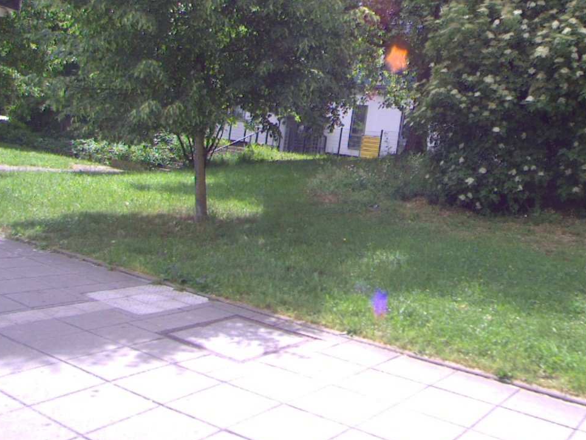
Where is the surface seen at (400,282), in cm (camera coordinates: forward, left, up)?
(681, -124, -69)

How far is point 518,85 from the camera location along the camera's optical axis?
1027 centimetres

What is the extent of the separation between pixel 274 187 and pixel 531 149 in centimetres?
652

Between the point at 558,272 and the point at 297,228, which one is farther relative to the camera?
the point at 297,228

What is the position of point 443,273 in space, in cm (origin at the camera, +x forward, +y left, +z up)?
(708, -182, -63)

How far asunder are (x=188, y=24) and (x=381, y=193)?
7241 millimetres

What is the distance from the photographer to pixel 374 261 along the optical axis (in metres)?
7.77

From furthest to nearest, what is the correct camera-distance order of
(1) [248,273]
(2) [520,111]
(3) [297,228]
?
1. (2) [520,111]
2. (3) [297,228]
3. (1) [248,273]

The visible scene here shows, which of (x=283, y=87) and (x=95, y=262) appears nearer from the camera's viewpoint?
(x=95, y=262)

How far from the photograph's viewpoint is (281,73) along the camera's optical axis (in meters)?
8.56

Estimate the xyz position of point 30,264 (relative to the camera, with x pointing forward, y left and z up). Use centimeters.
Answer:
(728, 296, -47)

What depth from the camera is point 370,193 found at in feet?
44.7

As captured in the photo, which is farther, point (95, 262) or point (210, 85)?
point (210, 85)

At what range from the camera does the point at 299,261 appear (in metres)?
7.73

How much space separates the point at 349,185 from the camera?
14.7m

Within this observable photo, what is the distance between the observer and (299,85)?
8286mm

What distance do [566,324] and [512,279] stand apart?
1415mm

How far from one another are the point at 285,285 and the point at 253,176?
1108 cm

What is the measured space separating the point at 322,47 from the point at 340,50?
35cm

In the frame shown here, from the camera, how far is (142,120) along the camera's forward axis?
7.55 m

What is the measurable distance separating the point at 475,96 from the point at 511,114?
78 cm

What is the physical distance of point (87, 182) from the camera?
15221 mm

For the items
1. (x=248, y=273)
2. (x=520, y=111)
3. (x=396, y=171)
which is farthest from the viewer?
(x=396, y=171)
